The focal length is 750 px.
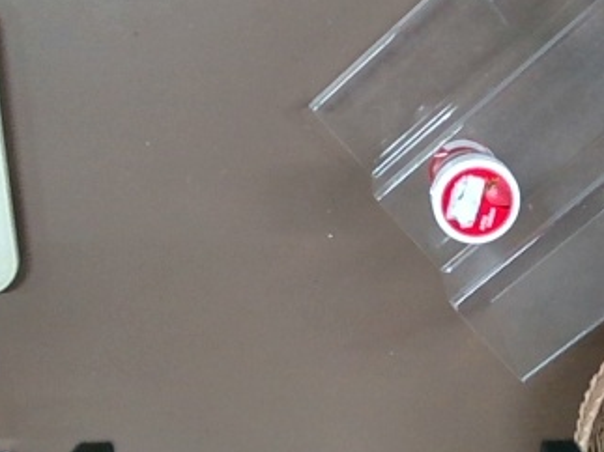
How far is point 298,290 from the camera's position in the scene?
2.137 feet

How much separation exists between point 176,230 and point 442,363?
10.23 inches

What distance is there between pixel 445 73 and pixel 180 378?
36.0cm

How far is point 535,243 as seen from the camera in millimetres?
589

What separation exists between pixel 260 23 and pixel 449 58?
15.3 cm

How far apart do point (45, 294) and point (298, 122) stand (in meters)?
0.273

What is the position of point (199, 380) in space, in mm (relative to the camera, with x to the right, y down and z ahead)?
(-91, 139, 691)

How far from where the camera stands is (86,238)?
66.2 cm

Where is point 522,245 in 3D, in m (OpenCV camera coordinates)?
(0.178, 0.016, 0.585)

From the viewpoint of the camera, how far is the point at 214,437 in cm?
70.5

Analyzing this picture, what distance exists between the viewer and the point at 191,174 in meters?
0.633

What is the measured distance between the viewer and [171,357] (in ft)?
2.256

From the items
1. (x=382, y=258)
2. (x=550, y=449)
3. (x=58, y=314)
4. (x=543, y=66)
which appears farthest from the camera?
(x=58, y=314)

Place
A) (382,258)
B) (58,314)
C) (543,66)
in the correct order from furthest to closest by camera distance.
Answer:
(58,314), (382,258), (543,66)

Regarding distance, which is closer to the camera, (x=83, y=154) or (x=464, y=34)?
(x=464, y=34)

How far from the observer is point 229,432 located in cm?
70.2

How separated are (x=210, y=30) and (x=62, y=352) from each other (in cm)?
31.9

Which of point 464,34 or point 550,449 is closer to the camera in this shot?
point 550,449

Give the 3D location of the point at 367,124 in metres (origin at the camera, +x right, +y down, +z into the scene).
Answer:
(0.053, -0.083, 0.600)

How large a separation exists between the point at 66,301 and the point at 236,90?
0.245 metres

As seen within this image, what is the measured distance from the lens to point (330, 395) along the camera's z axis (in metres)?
0.678

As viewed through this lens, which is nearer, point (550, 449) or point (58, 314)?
point (550, 449)

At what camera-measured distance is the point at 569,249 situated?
0.583m
